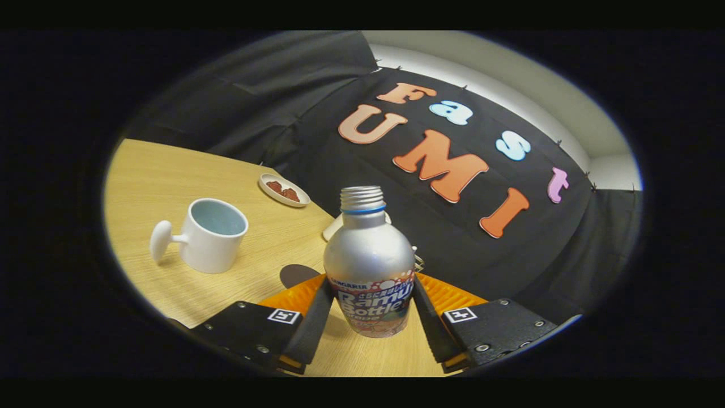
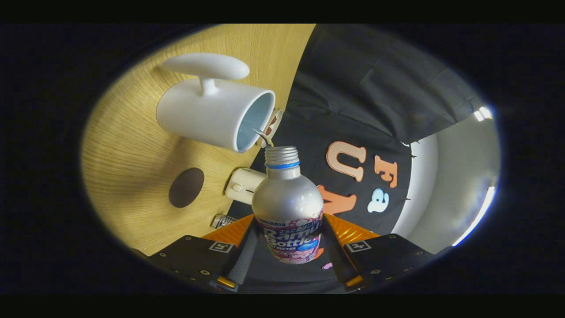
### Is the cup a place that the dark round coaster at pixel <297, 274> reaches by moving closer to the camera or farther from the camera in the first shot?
Closer

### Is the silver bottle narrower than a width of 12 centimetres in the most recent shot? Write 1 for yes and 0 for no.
1

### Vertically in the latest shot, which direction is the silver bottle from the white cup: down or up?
Down

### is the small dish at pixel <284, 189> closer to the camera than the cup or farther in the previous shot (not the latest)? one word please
Farther

